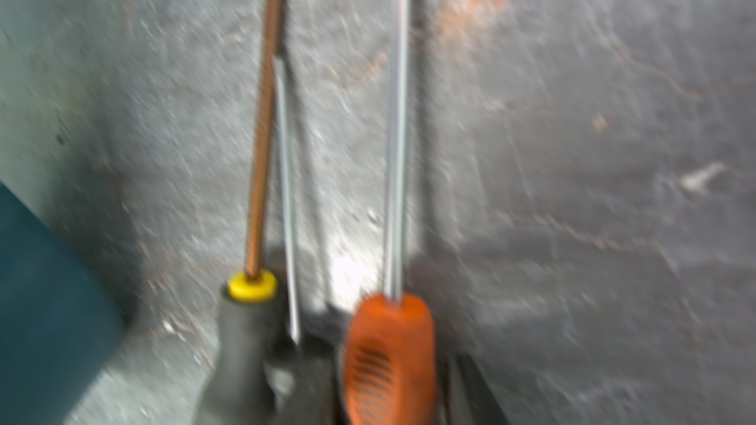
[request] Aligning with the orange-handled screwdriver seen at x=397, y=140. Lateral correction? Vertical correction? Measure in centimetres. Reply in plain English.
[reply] 0 cm to the left and 5 cm up to line up with the orange-handled screwdriver seen at x=397, y=140.
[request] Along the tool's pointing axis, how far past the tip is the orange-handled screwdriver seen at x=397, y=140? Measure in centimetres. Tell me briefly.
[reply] Roughly 2 cm ahead of the tips.
